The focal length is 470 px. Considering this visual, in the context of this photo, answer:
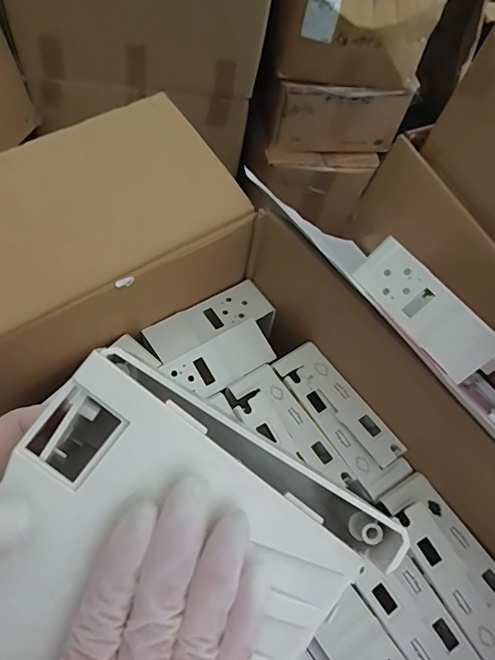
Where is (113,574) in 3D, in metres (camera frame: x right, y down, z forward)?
(-0.046, 0.083, 0.154)

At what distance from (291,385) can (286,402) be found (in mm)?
19

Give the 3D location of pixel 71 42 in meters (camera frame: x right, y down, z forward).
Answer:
(-0.421, -0.680, 1.110)

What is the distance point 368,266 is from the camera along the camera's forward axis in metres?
0.479

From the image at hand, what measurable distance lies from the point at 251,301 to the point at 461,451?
0.258 metres

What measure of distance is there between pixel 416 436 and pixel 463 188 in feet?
0.985

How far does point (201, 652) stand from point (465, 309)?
36.4 centimetres

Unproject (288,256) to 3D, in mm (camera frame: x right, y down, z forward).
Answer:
(41, -76, 501)

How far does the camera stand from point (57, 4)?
1.045m

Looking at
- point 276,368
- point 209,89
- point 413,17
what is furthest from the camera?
point 209,89

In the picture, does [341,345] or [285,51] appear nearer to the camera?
[341,345]

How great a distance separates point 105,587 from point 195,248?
0.340 m

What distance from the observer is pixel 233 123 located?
4.248 feet

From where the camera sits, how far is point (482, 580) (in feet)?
1.373

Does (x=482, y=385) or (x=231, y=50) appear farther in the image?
(x=231, y=50)

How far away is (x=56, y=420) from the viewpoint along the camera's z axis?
167 mm

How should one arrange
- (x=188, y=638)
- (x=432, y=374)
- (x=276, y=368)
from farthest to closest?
(x=276, y=368) → (x=432, y=374) → (x=188, y=638)

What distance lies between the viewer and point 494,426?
396mm

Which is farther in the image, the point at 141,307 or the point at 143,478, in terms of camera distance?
the point at 141,307

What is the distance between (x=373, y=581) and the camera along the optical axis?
15.70 inches

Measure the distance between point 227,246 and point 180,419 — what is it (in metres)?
0.326

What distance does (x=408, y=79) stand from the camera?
3.958 ft

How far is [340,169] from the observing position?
135.9 centimetres
